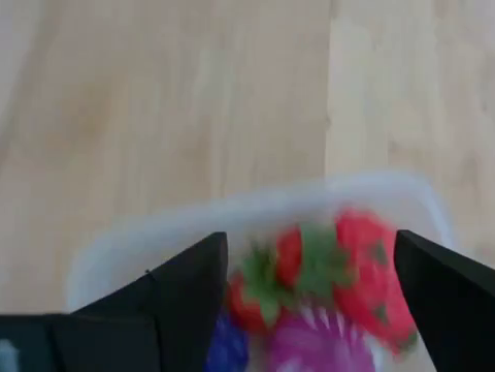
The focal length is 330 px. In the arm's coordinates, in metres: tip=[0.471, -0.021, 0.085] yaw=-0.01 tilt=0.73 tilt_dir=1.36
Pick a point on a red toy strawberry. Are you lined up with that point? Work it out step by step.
Red toy strawberry: at (259, 298)
Going straight down, the gripper lands at: (281, 263)
Offset right in the image ≈ -0.010 m
Offset up in the image ≈ -0.015 m
Image right, in the arm's axes = (cos(yaw), sin(yaw)) = (cos(-0.01), sin(-0.01)) = (1.000, -0.010)
Image up, in the arm's axes = (-sin(yaw), cos(yaw)) = (0.010, 1.000)
Move = offset right × image right + offset up × image up = -0.010 × (1.000, -0.010) + (-0.015) × (0.010, 1.000) = (-0.010, -0.015) m
Goal = tip + move = (0.471, -0.021) + (-0.010, -0.015) = (0.461, -0.036) m
Distance to move = √((-0.010)² + (-0.015)²) = 0.018 m
Lined up (within 0.02 m)? 0.018 < 0.02, so yes
